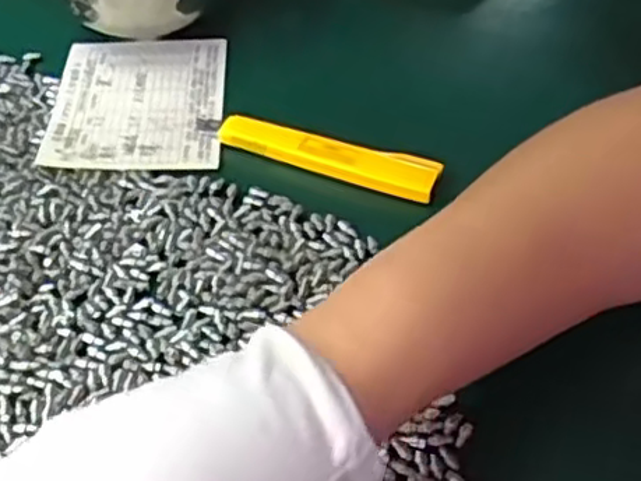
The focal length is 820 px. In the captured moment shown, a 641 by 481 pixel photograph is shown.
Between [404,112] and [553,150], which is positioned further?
[404,112]

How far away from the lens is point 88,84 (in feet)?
1.468

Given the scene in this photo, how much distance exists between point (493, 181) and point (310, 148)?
0.122 metres

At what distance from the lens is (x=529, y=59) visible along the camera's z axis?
0.501 meters

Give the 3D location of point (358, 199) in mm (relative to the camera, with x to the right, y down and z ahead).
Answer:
(18, -20, 399)

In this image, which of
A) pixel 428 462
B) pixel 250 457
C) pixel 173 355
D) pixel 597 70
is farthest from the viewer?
pixel 597 70

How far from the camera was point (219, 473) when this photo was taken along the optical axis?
188 mm

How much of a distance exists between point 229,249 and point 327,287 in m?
0.049

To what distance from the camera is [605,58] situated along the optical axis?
504mm

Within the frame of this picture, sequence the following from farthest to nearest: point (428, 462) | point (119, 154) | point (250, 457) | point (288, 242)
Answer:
point (119, 154)
point (288, 242)
point (428, 462)
point (250, 457)

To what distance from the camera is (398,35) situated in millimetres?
503

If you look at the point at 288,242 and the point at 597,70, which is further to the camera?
the point at 597,70

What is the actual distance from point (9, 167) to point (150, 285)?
0.108 metres

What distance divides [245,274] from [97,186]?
0.095 meters

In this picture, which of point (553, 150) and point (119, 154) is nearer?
point (553, 150)

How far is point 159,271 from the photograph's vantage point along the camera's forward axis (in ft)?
1.193

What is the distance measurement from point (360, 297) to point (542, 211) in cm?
9.4

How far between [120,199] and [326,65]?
0.188 metres

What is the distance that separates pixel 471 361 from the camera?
26.0 cm

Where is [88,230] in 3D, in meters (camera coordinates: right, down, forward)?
(-0.107, -0.005, 0.377)

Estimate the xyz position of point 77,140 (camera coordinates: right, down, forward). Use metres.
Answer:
(-0.124, -0.051, 0.417)

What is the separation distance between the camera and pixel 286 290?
0.353 metres

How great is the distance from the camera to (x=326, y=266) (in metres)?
0.360
